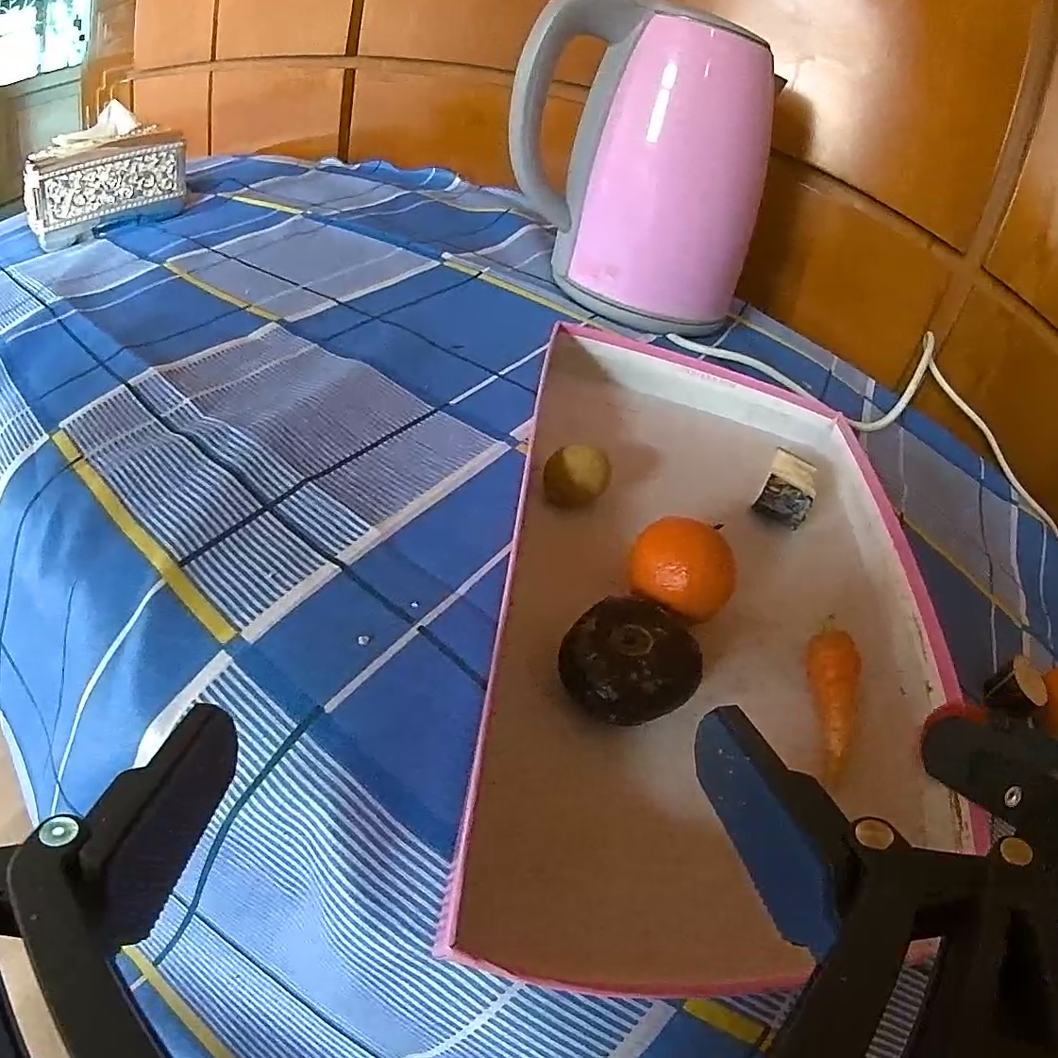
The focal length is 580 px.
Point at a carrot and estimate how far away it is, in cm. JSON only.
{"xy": [833, 664], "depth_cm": 17.9}
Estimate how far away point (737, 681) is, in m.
0.187
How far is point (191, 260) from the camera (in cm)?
39.4
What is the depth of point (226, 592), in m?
0.186
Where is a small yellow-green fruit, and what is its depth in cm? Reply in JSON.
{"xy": [576, 473], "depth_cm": 22.3}
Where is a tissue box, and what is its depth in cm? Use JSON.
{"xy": [78, 187], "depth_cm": 38.3}
